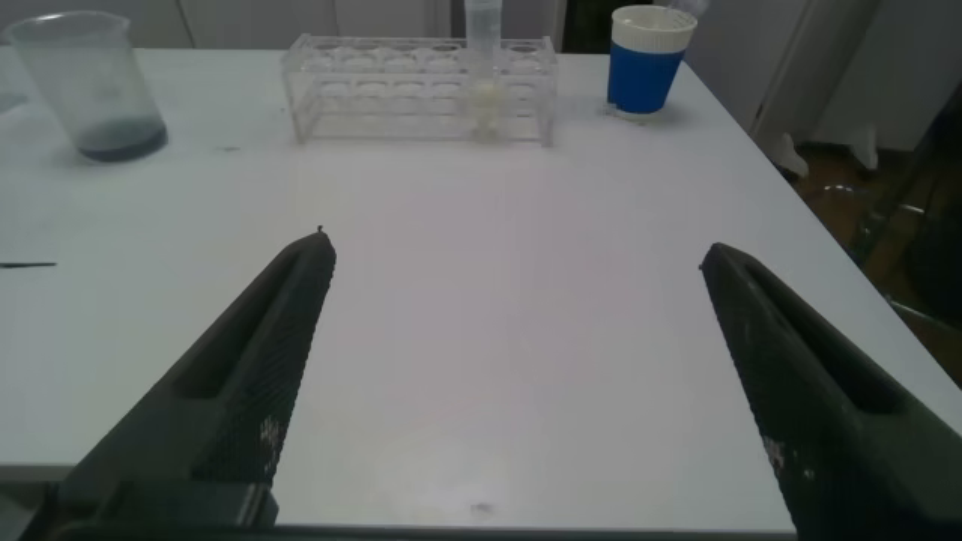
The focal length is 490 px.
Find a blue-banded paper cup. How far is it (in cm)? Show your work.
Position in the image: (653, 29)
Opposite edges: (611, 61), (679, 64)
Span in the image = √((679 - 611)² + (64 - 61)²) = 68 px
Real span ≈ 6.2 cm
Distance = focal length × real span / span in the image = 490 × 6.2 / 68 = 44.7 cm
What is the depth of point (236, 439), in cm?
7.7
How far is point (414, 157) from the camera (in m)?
0.435
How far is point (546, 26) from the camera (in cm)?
113.3
